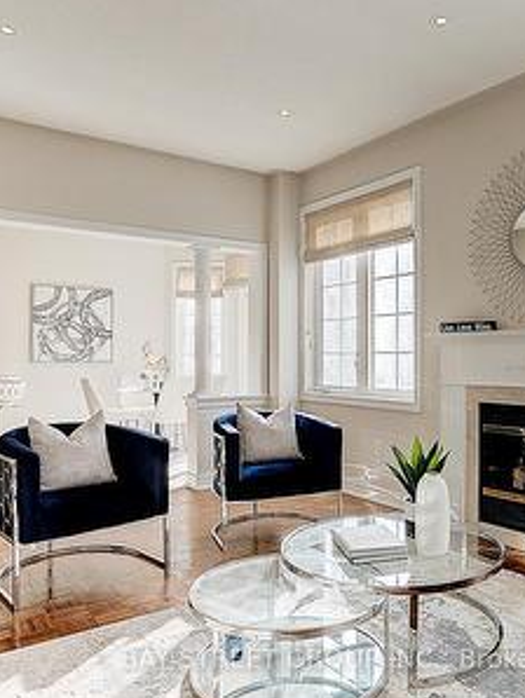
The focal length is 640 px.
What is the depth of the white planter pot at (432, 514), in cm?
241.0
